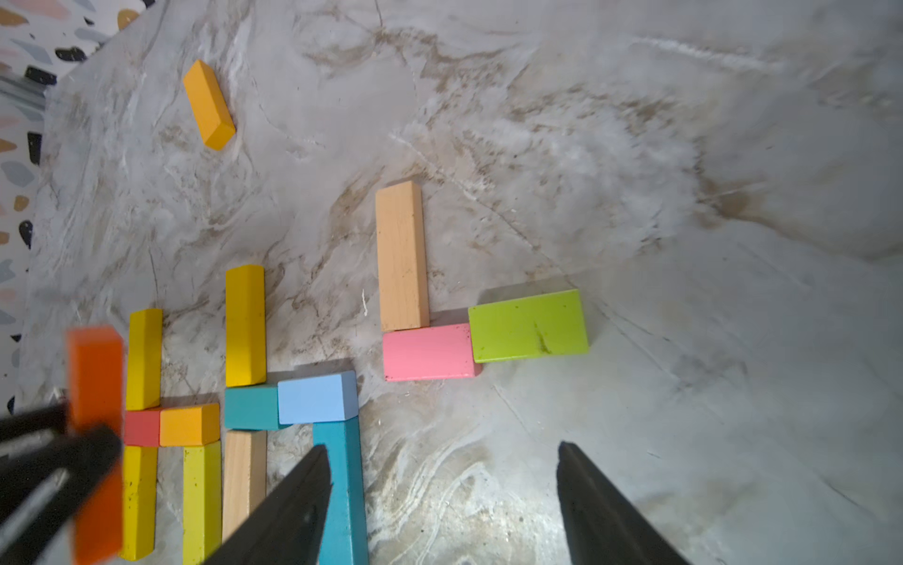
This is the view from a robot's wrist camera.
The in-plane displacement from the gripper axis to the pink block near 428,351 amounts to 1.1 centimetres left and 3.2 centimetres down.
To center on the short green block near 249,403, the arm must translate left.
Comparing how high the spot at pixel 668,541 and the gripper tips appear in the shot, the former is lower.
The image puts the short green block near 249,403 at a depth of 24.3 centimetres.
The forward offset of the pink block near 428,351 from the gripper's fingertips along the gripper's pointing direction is 8.9 centimetres.
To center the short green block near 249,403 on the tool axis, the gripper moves 15.1 centimetres left and 9.9 centimetres down.
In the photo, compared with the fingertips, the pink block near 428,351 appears higher.
